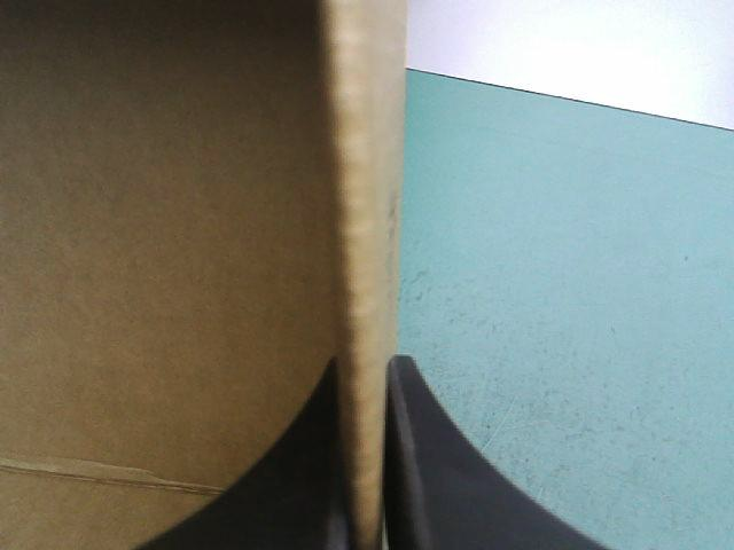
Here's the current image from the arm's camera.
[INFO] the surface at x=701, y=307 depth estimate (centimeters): 42
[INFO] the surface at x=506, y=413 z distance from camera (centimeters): 39
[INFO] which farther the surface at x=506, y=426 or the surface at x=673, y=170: surface at x=673, y=170
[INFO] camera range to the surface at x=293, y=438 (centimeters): 9
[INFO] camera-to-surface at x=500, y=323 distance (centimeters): 42
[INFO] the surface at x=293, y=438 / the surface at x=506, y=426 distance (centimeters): 33
